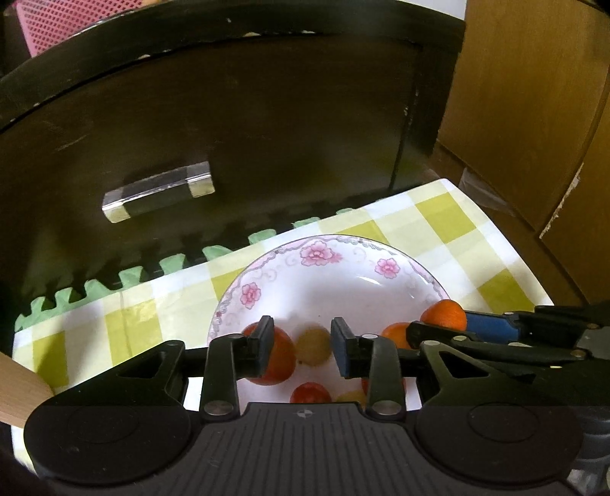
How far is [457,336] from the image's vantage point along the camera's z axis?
128 millimetres

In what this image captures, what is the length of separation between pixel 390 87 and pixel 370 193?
0.120 metres

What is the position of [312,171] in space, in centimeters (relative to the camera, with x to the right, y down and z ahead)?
(0.7, -7.7, 24.7)

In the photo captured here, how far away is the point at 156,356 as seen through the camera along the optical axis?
8.5 cm

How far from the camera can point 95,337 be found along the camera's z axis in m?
0.202

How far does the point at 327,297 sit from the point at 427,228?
0.447 feet

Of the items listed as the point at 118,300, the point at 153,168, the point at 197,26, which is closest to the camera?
the point at 197,26

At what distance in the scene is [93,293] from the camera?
8.95 inches

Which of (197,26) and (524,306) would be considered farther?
(524,306)

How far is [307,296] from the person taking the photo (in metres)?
0.228

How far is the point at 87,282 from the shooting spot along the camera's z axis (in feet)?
0.763

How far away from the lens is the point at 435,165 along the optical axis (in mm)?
837

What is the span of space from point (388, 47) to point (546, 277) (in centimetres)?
67.6

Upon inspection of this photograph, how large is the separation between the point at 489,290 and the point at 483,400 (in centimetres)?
23.2

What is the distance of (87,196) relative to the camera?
0.573ft

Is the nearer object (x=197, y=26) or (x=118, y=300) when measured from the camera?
(x=197, y=26)

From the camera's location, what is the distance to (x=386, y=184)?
0.961ft

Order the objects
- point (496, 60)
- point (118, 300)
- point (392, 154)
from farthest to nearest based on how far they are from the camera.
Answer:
point (496, 60) > point (392, 154) > point (118, 300)

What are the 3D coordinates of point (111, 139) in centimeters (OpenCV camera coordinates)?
(-13.5, -8.3, 15.4)

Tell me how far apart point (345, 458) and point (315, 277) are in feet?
0.630

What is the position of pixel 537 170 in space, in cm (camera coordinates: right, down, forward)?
(54.8, -20.4, 47.8)

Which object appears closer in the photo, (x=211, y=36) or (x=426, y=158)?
(x=211, y=36)

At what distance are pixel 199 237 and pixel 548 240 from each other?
72.7 cm
